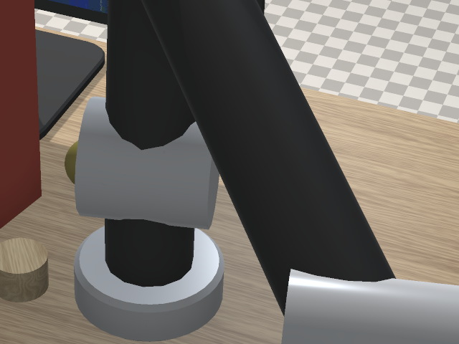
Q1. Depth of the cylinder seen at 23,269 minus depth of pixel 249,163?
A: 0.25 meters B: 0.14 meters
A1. A

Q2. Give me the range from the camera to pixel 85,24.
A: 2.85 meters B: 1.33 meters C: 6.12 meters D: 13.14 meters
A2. A

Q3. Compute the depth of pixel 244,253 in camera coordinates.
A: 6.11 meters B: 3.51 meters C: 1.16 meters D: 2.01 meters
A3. C

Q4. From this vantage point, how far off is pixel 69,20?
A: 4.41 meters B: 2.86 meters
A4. B

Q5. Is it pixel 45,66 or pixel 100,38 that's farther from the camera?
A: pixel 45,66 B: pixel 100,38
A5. B

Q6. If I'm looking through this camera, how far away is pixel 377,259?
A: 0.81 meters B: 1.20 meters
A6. A

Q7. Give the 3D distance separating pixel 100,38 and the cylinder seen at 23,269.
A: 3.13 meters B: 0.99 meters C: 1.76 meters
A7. C

